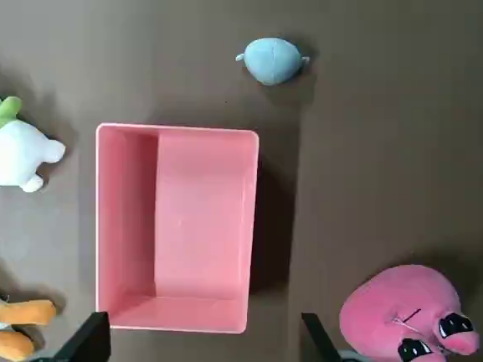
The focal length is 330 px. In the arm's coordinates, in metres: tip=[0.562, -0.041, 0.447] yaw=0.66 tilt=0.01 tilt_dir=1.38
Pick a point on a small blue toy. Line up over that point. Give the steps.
Small blue toy: at (272, 59)
Spot straight below the gripper: (219, 205)
Offset right in the picture ≈ 0.084 m
Offset up in the picture ≈ 0.235 m
Picture right, in the arm's axes = (cos(yaw), sin(yaw)) = (cos(0.66), sin(0.66)) = (0.790, 0.613)
Picture up, in the arm's axes = (-sin(yaw), cos(yaw)) = (-0.613, 0.790)
Move = offset right * picture right + offset up * picture up = 0.084 * (0.790, 0.613) + 0.235 * (-0.613, 0.790) = (-0.078, 0.237) m
New position = tip + move = (0.562, -0.041) + (-0.078, 0.237) = (0.484, 0.196) m
Length of the move = sqrt((-0.078)^2 + 0.237^2) = 0.250 m
Already lined up (within 0.02 m)? 0.250 >= 0.02, so no
